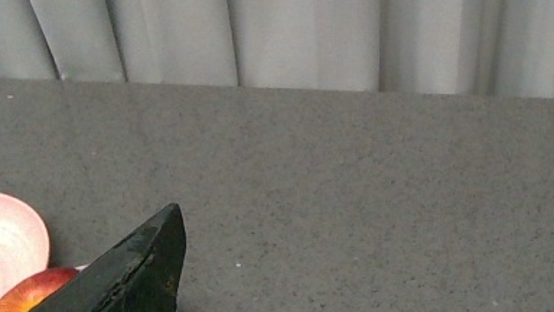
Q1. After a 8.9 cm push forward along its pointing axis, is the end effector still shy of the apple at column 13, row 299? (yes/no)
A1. yes

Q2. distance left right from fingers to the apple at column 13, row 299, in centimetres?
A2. 20.5 left

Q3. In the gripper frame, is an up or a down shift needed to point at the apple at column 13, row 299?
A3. down

